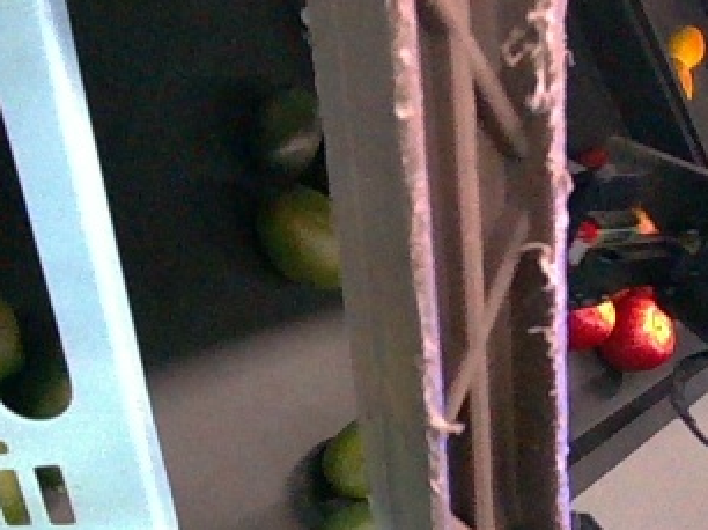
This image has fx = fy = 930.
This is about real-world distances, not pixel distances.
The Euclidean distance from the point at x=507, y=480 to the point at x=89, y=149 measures 190 mm.
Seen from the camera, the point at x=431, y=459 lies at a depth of 65 mm.
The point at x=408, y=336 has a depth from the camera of 65 mm.
